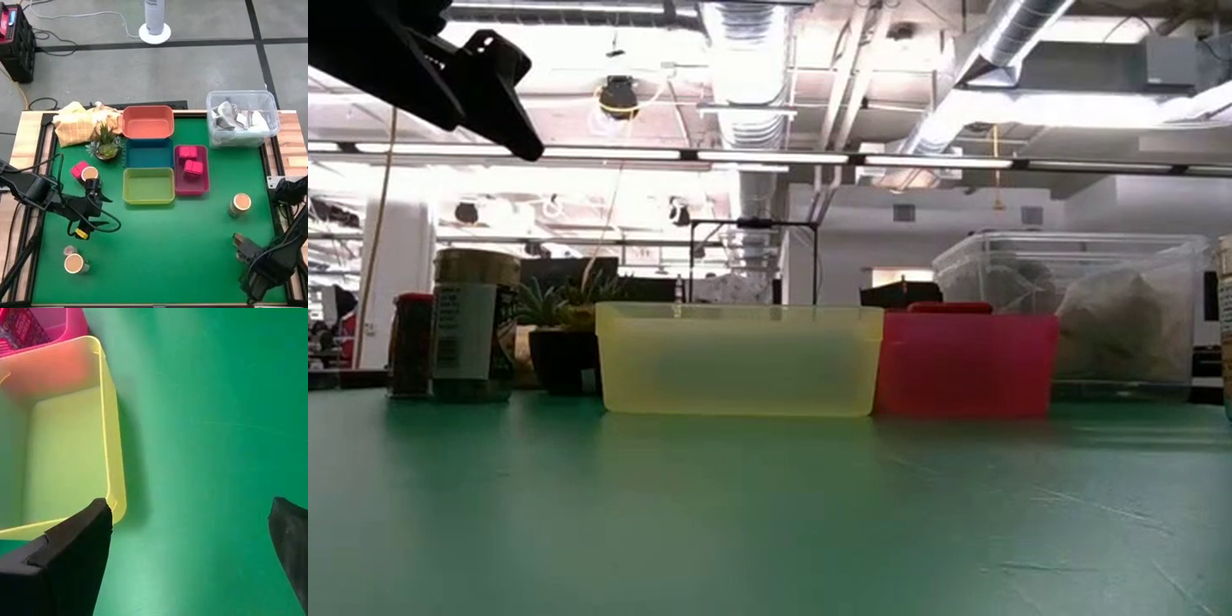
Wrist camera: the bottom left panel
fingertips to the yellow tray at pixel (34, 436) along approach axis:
23.5 centimetres
